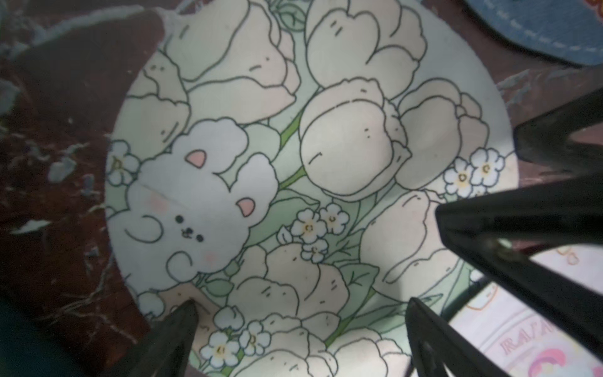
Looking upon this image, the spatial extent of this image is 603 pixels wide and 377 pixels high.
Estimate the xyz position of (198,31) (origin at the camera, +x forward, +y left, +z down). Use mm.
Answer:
(81, 39, -56)

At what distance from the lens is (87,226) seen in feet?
0.298

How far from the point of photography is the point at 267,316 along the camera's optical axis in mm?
99

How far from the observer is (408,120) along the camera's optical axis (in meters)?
0.090

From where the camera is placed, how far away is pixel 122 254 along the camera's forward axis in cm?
9.2

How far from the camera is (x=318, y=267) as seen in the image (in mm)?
97

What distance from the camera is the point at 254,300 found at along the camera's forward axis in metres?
0.098

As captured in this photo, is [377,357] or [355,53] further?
[377,357]

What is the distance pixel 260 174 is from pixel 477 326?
126mm

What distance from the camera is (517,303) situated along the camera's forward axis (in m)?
0.103

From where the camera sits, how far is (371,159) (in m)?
0.091

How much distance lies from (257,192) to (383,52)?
75 millimetres

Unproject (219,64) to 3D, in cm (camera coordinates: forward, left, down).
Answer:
(8.3, 3.2, -4.5)

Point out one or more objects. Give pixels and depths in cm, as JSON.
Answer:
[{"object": "bunny", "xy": [195, 195], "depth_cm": 9.0}]

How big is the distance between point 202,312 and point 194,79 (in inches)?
3.74

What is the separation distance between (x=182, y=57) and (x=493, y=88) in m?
0.129

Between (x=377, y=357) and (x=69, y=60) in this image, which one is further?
(x=377, y=357)
